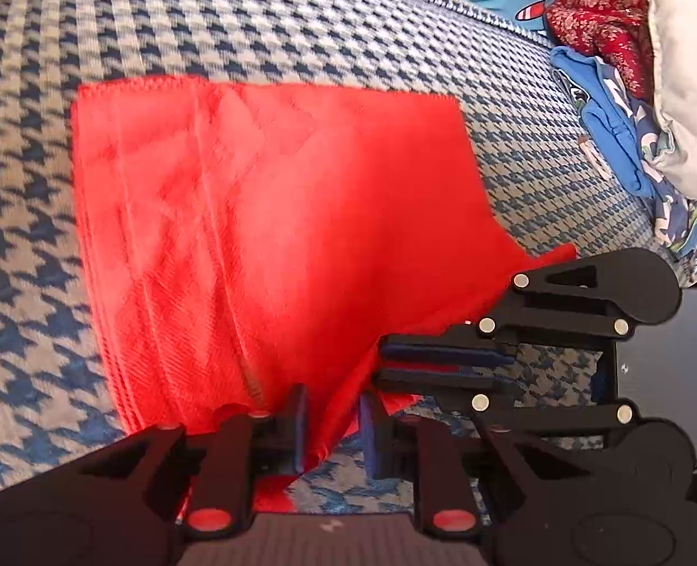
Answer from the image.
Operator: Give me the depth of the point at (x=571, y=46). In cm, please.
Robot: The point at (x=571, y=46) has a depth from the camera of 57.8cm.
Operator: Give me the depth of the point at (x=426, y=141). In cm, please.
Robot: The point at (x=426, y=141) has a depth from the camera of 23.8cm.
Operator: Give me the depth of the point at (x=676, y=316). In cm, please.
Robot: The point at (x=676, y=316) has a depth from the camera of 14.7cm.
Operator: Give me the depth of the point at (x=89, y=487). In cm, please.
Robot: The point at (x=89, y=487) has a depth from the camera of 5.7cm.
